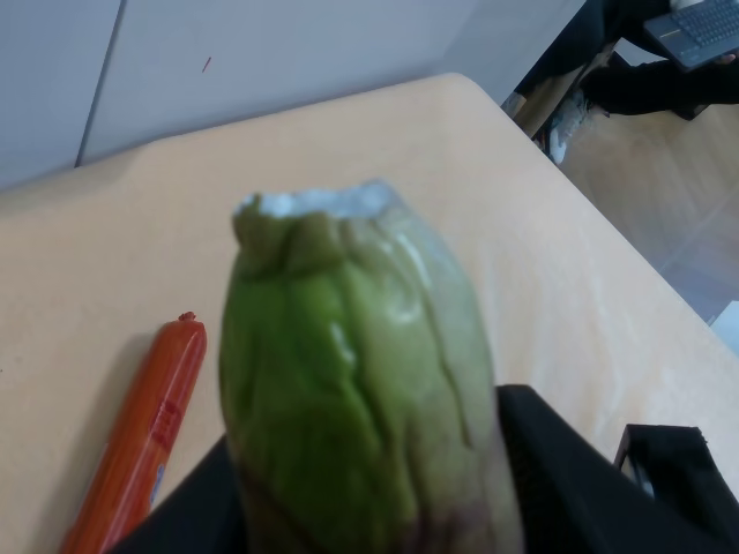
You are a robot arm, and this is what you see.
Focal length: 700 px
Depth estimate for pixel (603,426), please. Round it. Reply in plain English. That's 20 in.
How far does pixel (666,129) lie from the point of view of this shot? Round it. Reply in plain English. 107 in.
Figure out the depth difference between pixel (351,143) and the closer pixel (232,19)
Round it. Reply in plain English. About 5 in.
What's the camera depth reading for pixel (256,496)? Round it. Reply in plain English. Approximately 3 in.
Quick check: how far is pixel (351,143) from pixel (666,129)? Round it. Reply in plain English. Best guess: 97 in.
